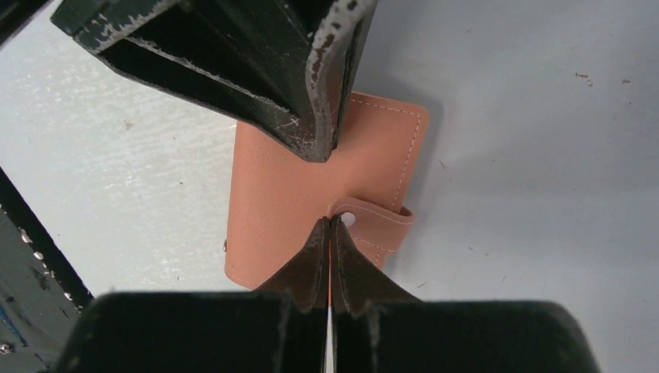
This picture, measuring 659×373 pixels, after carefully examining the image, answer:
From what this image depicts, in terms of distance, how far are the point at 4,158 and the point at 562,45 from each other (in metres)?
0.27

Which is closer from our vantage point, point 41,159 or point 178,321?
point 178,321

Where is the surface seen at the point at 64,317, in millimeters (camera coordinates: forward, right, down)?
(238, -182, 91)

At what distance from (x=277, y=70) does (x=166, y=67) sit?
32 millimetres

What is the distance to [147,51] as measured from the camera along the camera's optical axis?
8.9cm

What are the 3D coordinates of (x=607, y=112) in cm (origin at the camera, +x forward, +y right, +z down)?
(13.5, 11.0, -2.9)

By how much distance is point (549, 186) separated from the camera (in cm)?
15.2

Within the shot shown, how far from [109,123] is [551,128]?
200 mm

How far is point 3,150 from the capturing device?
0.18 metres

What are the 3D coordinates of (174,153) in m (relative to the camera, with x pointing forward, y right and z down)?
(0.170, -0.076, -0.016)

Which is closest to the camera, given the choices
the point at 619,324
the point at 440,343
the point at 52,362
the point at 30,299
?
the point at 440,343

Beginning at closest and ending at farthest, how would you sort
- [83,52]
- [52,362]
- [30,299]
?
[83,52] < [30,299] < [52,362]

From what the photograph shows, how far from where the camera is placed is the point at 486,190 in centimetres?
15.7

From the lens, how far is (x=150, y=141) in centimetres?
16.9

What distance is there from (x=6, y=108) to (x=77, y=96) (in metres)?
0.04

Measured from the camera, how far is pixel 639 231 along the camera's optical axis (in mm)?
156

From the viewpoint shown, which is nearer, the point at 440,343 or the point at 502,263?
the point at 440,343

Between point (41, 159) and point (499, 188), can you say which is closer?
point (499, 188)

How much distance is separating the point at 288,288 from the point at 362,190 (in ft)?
0.25

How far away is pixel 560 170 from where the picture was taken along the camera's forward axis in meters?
0.15

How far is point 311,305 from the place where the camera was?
6.6cm

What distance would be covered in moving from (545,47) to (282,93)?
0.337ft

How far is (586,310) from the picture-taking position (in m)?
0.18
